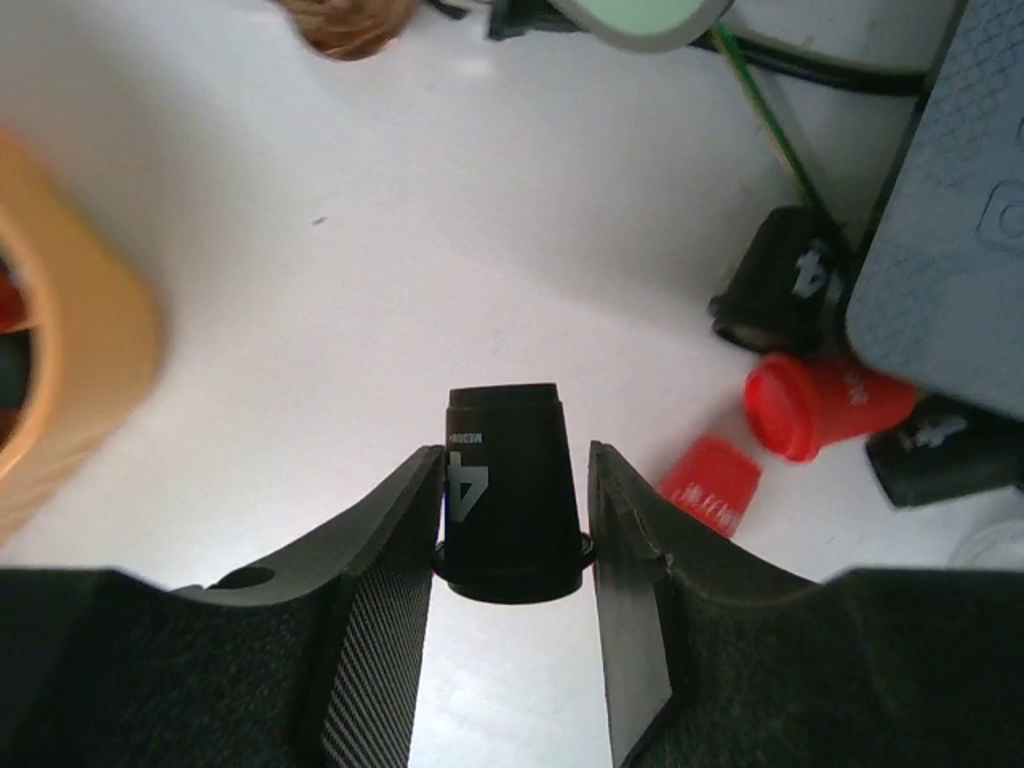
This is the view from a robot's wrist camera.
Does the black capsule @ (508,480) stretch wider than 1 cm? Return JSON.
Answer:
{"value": true}
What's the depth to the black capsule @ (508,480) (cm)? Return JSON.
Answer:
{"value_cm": 12.8}
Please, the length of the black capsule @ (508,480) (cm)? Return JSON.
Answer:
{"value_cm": 4.5}
